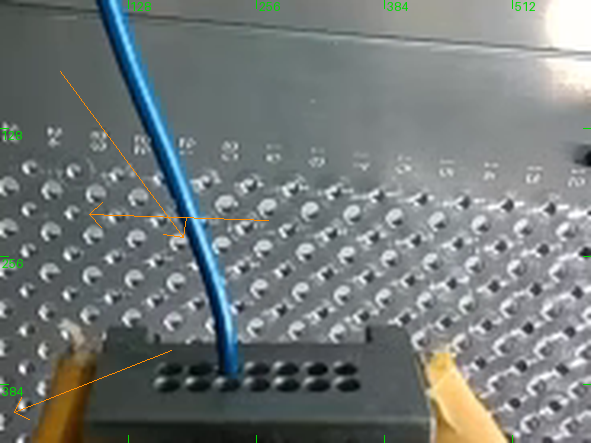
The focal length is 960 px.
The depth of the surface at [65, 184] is 44cm.
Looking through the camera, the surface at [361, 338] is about 47cm away.
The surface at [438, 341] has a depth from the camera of 47cm.
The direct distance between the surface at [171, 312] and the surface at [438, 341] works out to 13cm.
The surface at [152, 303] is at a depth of 46cm.
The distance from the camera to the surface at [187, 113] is 43cm.
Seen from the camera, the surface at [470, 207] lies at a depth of 45cm.
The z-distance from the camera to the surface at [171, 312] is 46cm.
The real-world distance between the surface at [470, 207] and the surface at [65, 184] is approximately 19cm.
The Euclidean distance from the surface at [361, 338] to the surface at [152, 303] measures 10cm.
